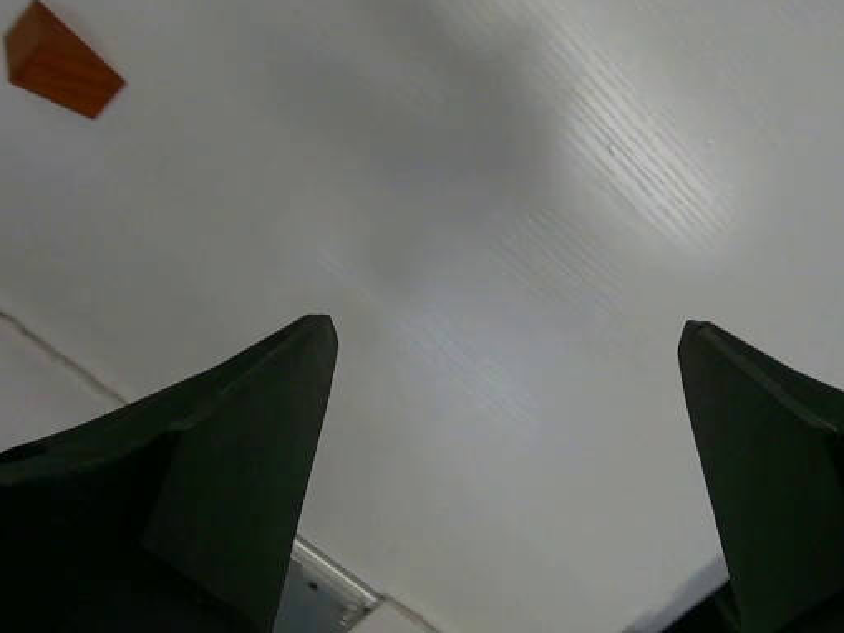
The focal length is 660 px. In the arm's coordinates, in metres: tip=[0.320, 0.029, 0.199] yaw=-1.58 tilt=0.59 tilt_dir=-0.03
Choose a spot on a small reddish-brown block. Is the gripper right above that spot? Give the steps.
Small reddish-brown block: pixel (55, 65)
Where the gripper would land: (499, 180)
Error right in the image ≈ -0.218 m
Error up in the image ≈ 0.062 m
Image right, in the arm's axes = (cos(yaw), sin(yaw)) = (cos(-1.58), sin(-1.58)) = (-0.009, -1.000)
Image up, in the arm's axes = (-sin(yaw), cos(yaw)) = (1.000, -0.009)
Move = error right × image right + error up × image up = -0.218 × (-0.009, -1.000) + 0.062 × (1.000, -0.009) = (0.064, 0.217) m
Goal = tip + move = (0.320, 0.029) + (0.064, 0.217) = (0.384, 0.246) m
Length of the move = √(0.064² + 0.217²) = 0.226 m
Lined up (within 0.02 m)? 0.226 ≥ 0.02, so no
